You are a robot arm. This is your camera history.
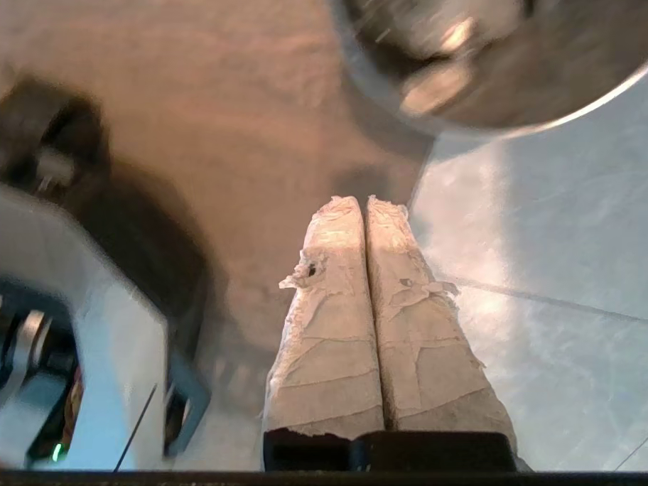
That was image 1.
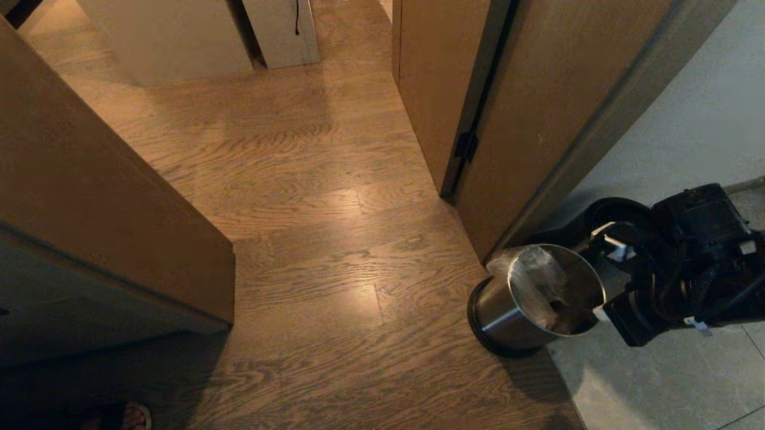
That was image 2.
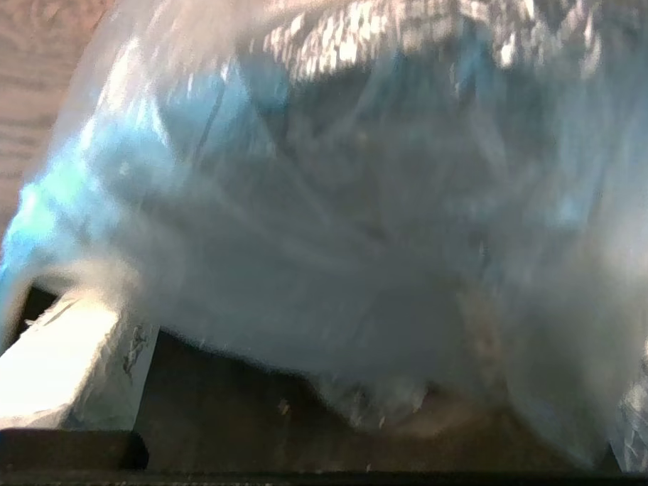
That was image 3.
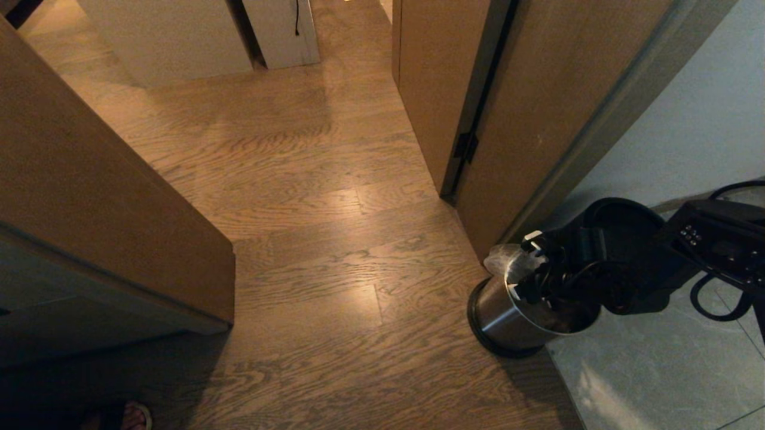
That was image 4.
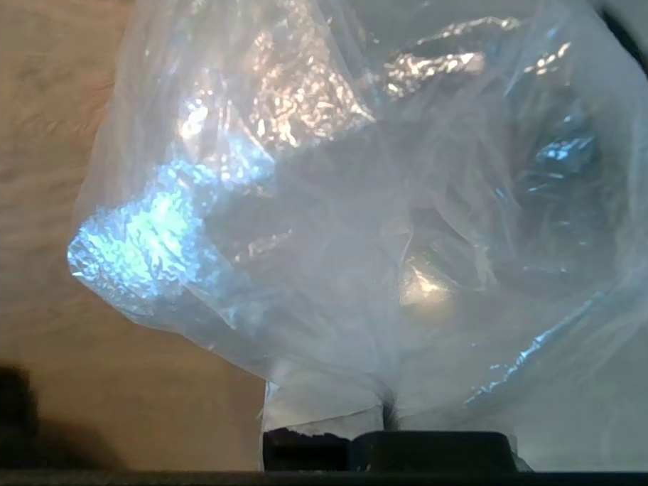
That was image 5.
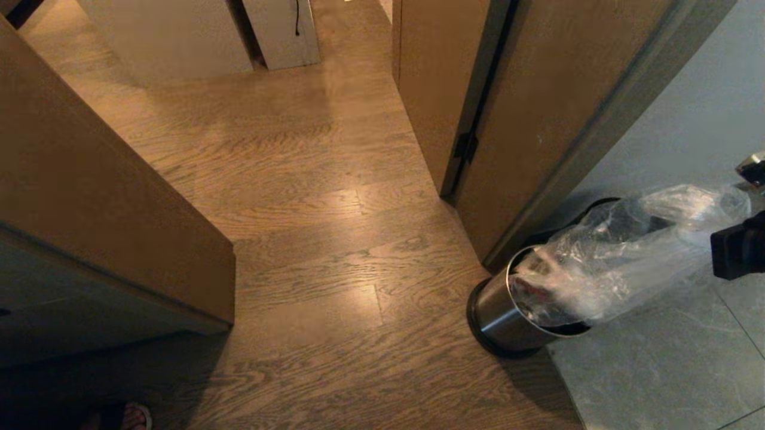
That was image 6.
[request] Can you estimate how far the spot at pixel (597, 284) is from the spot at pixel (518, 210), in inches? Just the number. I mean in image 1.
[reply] 7.7
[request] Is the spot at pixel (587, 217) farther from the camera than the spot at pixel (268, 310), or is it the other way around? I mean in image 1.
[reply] spot at pixel (268, 310)
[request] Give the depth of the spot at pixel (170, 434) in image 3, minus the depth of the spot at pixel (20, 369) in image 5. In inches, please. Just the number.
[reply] -9.0
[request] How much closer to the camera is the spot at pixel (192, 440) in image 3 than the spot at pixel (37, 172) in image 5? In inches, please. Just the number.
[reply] 8.1
